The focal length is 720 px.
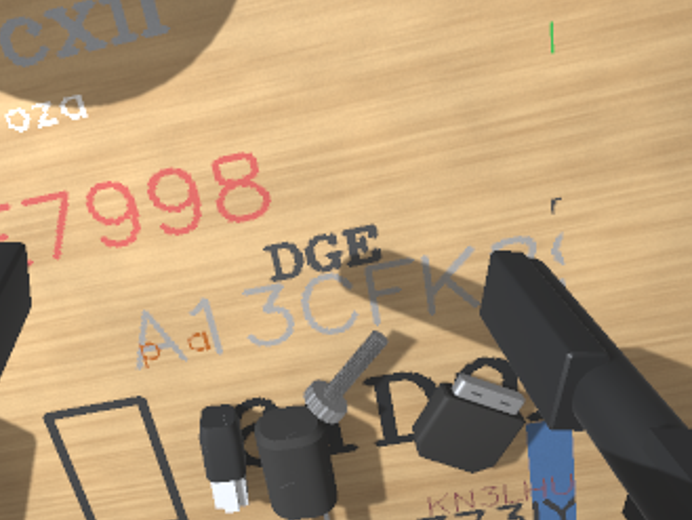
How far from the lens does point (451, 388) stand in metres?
0.251

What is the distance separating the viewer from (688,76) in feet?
0.697

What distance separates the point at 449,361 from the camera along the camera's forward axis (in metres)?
0.250

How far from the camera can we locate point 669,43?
0.678 feet

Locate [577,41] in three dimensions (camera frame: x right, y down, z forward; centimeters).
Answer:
(6.1, -5.9, 20.2)

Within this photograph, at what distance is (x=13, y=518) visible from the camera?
26.0cm

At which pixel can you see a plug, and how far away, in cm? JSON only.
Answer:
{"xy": [224, 455], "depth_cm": 24.0}

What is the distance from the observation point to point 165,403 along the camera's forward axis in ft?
0.798

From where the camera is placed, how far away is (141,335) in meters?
0.229

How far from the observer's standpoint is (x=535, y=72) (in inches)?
8.06

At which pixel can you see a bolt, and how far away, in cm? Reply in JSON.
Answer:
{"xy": [329, 394], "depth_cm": 23.9}

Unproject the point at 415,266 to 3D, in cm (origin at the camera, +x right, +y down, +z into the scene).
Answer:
(2.0, 0.1, 23.0)
